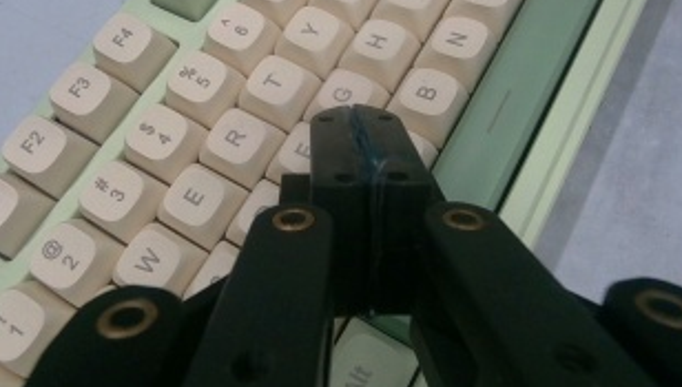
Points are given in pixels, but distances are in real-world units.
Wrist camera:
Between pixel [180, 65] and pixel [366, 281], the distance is 8.2 cm.
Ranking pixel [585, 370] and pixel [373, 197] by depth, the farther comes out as pixel [373, 197].
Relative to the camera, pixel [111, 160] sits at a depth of 12.1 cm.
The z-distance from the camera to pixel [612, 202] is 13.6 cm.
